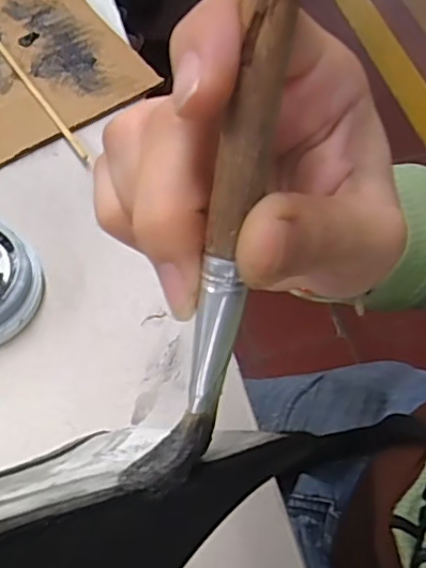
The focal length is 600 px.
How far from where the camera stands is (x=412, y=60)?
1.684 m

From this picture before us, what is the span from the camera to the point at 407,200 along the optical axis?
1.104 ft

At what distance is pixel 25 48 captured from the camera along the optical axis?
1.531 feet

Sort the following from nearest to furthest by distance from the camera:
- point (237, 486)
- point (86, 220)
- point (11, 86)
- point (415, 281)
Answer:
point (237, 486) < point (415, 281) < point (86, 220) < point (11, 86)

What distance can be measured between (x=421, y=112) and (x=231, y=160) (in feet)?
5.333

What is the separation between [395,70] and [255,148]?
1.705 meters

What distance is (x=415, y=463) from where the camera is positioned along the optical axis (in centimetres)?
40.0

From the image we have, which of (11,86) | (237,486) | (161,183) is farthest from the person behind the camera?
(11,86)

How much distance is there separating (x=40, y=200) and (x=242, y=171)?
0.317m

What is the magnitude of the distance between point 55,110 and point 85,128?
0.087ft

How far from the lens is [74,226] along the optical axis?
0.403 metres

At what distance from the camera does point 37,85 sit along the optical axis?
449mm

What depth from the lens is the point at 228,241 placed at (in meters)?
0.130

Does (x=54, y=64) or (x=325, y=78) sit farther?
(x=54, y=64)

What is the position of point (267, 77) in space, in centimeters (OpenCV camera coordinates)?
(1.1, -4.2, 11.7)

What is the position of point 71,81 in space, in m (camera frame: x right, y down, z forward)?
(-0.110, -0.158, 0.452)

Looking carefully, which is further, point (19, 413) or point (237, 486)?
point (19, 413)

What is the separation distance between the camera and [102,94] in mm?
451

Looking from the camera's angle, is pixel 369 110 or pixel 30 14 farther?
pixel 30 14

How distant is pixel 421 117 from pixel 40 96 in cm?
136.5

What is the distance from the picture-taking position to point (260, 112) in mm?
119

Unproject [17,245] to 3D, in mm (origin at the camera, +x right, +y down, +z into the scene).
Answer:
(-118, -24, 360)

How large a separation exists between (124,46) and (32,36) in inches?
3.01
